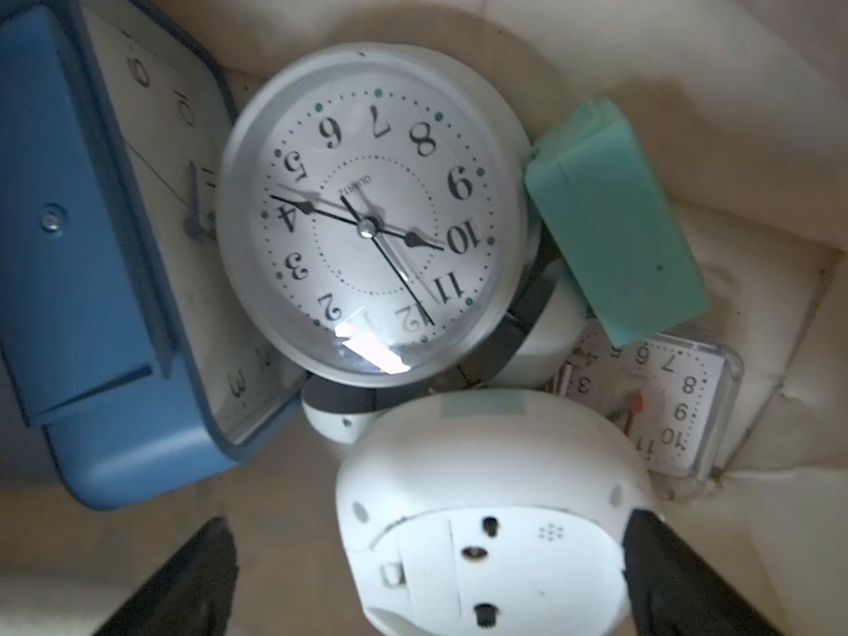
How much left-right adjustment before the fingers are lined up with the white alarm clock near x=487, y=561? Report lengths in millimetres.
17 mm to the right.
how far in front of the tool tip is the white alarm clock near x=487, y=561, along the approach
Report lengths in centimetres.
2.1 cm.
